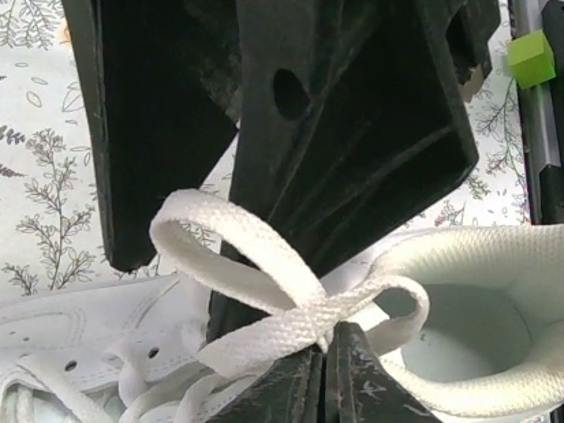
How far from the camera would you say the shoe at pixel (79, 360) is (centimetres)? 17.9 cm
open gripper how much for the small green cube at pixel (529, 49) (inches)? 1.1 in
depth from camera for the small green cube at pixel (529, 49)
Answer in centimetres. 40.5 cm
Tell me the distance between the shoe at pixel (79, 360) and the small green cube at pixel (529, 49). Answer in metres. 0.355 m
